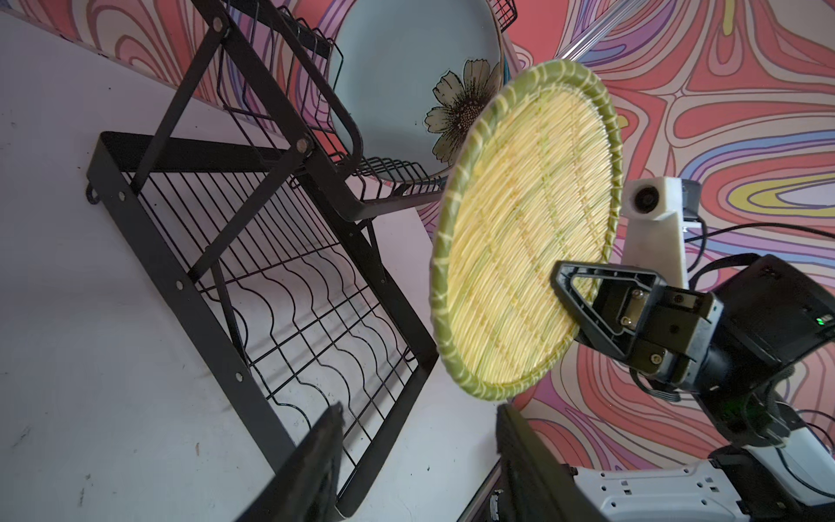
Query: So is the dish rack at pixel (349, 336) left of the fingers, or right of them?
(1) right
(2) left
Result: (2)
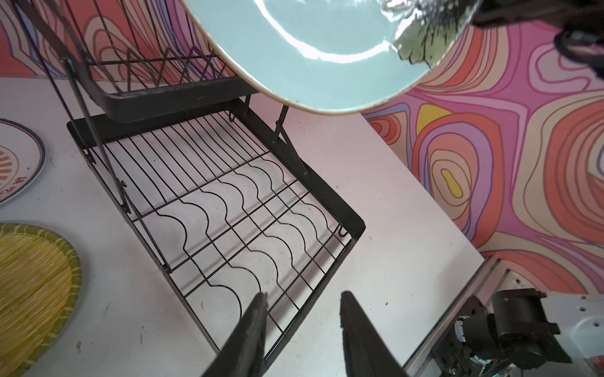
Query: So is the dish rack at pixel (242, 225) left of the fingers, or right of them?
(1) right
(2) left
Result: (2)
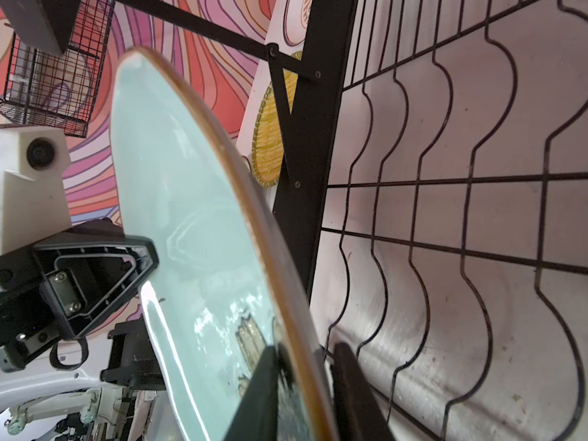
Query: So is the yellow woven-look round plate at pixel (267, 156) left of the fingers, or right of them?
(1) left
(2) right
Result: (1)
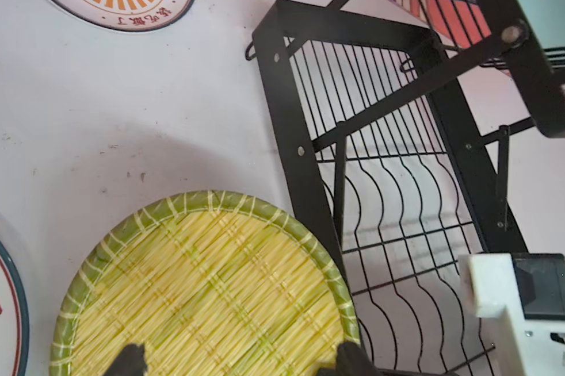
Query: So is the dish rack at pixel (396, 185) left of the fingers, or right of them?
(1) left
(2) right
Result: (2)
